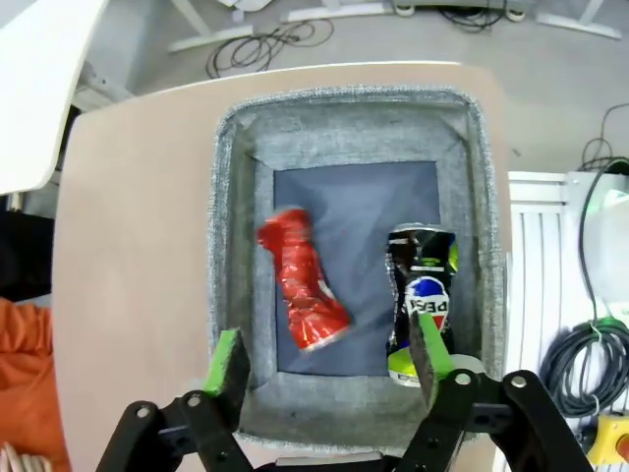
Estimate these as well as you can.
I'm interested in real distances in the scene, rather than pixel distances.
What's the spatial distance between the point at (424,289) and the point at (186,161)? 0.297 m
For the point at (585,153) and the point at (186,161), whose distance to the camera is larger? the point at (585,153)
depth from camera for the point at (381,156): 0.334 m
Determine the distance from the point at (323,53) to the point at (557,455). 1.481 m
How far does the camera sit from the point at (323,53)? 1.303 m
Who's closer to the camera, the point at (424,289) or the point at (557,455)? the point at (557,455)
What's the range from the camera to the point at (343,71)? 0.363 m
